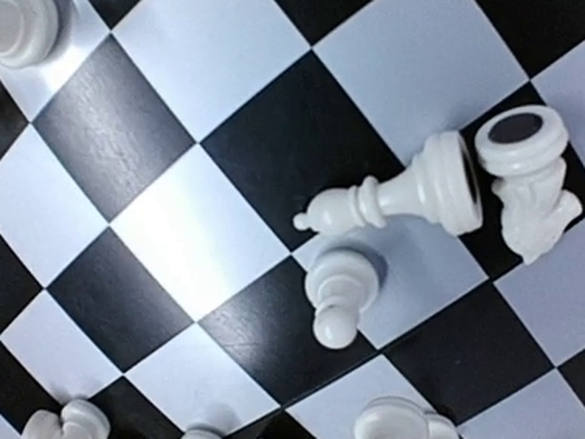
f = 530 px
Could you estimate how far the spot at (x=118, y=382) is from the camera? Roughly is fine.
Roughly 6 inches.
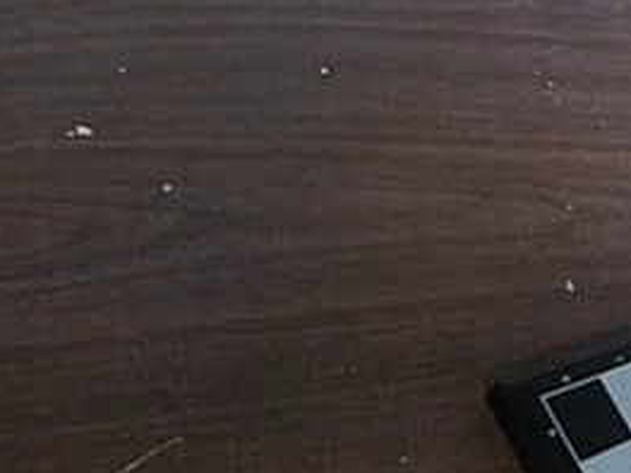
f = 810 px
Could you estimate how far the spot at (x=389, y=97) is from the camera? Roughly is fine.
Roughly 18 inches.
